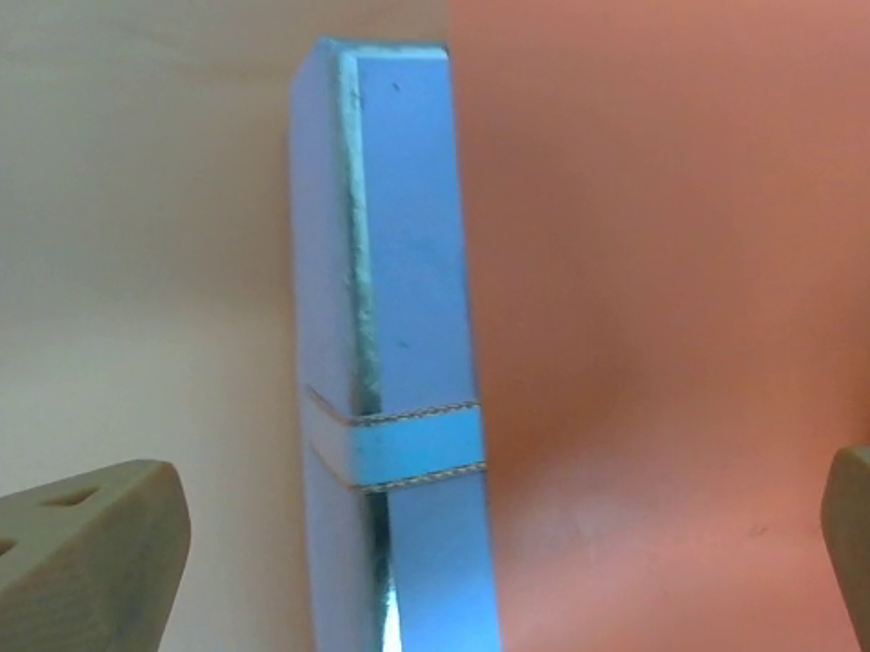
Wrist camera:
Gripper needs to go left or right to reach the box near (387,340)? Left.
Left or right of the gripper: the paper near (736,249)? Right.
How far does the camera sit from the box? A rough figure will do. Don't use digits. Four inches.
